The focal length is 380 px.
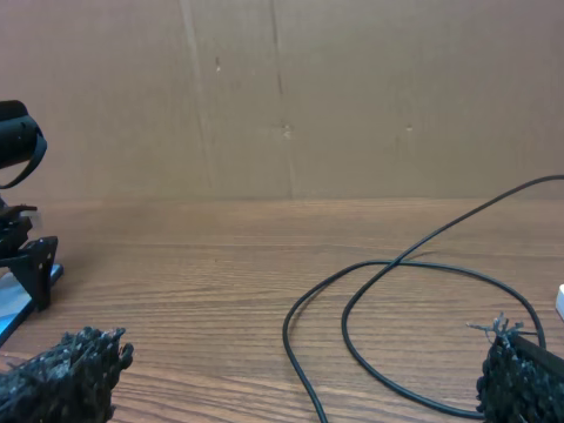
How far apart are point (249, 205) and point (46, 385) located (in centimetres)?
59.0

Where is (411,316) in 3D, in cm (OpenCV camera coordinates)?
(12.7, 10.3, 36.4)

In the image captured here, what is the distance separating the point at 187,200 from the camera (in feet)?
2.338

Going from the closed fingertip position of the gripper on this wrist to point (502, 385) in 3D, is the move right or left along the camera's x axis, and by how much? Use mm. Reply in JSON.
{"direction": "right", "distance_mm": 46}

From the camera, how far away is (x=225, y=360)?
13.67 inches

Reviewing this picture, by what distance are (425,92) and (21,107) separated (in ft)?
1.675

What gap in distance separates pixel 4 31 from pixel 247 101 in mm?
445

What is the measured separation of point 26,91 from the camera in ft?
2.352

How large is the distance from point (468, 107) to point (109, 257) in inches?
21.87

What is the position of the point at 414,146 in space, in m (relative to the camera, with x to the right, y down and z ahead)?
(0.205, -0.101, 0.578)

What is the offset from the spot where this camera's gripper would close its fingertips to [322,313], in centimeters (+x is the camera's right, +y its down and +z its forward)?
(3.6, 6.9, 29.2)

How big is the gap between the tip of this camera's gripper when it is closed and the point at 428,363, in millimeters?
263

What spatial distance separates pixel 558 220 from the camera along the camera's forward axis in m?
0.489

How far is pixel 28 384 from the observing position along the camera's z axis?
68 mm

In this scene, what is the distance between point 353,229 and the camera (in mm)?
536

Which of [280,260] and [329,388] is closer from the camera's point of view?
[329,388]

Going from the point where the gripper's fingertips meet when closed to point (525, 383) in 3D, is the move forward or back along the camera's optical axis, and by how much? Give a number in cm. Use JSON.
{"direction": "back", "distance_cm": 1.8}

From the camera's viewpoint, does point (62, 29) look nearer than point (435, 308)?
No

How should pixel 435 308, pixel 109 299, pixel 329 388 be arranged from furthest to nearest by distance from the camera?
1. pixel 109 299
2. pixel 435 308
3. pixel 329 388

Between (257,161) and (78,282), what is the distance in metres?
0.321

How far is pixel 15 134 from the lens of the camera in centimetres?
41.9

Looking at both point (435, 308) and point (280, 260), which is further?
point (280, 260)

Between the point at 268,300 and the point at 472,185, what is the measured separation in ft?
1.238

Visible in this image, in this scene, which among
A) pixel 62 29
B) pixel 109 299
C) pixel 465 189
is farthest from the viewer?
pixel 62 29

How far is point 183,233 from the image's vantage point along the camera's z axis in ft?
1.939

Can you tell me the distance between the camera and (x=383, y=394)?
0.292 meters

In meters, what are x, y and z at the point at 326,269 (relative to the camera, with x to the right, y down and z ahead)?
(0.054, 0.070, 0.456)
